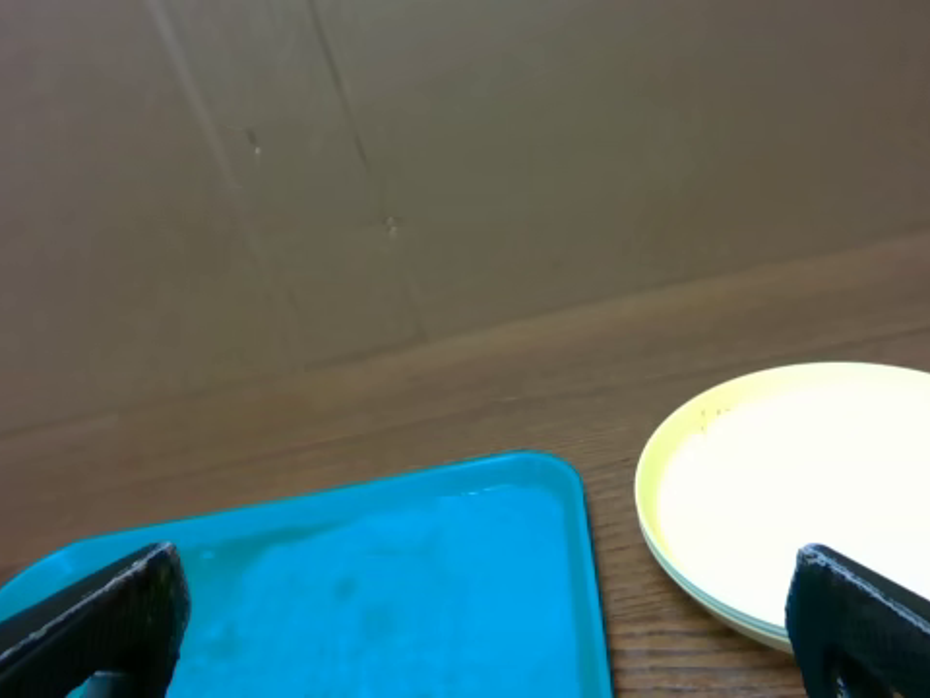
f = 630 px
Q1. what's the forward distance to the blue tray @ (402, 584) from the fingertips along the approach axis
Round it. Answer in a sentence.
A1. The approach-axis offset between the TCP and the blue tray is 19 cm.

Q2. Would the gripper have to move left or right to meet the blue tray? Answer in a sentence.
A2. Relative to my fingers, the blue tray is on my left.

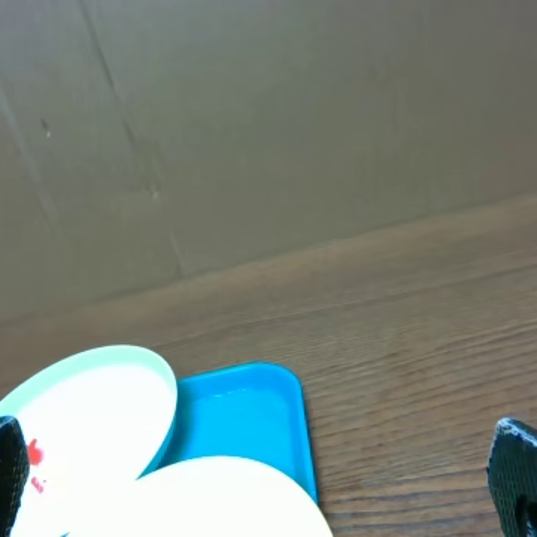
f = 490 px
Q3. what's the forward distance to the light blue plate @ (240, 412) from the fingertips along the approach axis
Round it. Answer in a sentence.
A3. The approach-axis offset between the TCP and the light blue plate is 23 cm.

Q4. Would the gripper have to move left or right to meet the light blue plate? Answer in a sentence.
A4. Relative to my fingers, the light blue plate is on my left.

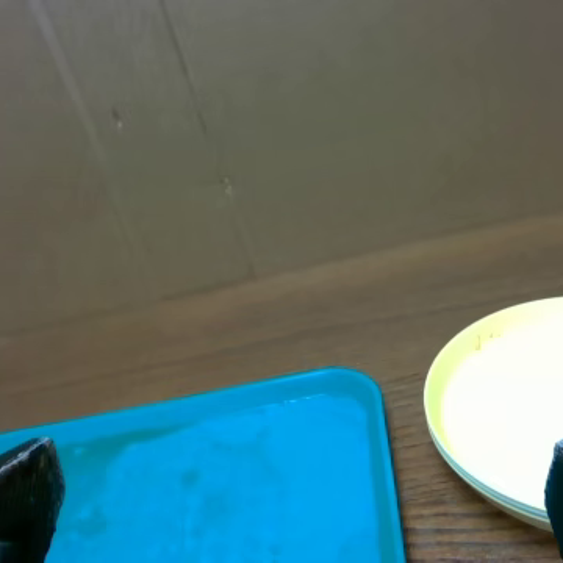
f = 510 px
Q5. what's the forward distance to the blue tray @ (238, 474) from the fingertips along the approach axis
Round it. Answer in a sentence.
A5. The approach-axis offset between the TCP and the blue tray is 19 cm.

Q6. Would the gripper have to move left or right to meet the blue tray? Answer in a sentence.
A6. Relative to my fingers, the blue tray is on my left.

